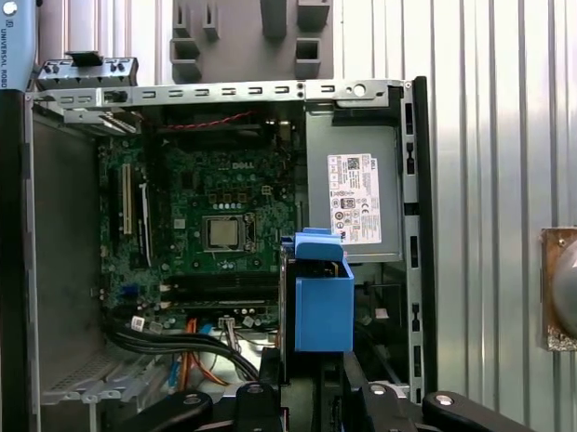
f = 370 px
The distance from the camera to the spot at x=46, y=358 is 338 millimeters.
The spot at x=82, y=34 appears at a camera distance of 476 millimeters.
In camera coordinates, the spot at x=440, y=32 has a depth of 481 millimeters.
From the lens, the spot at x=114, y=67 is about 341 millimeters away.
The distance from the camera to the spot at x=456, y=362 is 473 millimeters.
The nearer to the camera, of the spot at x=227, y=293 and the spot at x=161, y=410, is the spot at x=161, y=410.
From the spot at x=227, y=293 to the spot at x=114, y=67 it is 269 millimeters.
